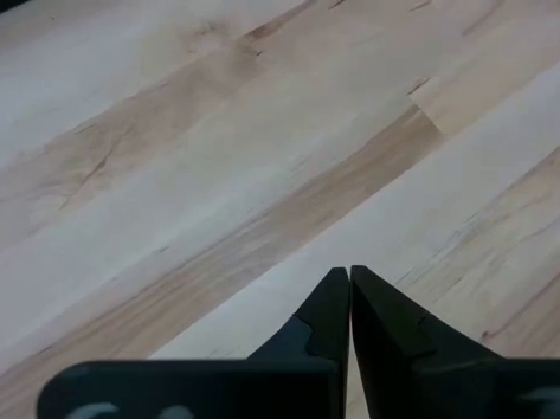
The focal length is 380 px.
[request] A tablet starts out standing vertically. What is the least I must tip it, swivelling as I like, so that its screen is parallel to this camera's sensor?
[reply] about 73 deg
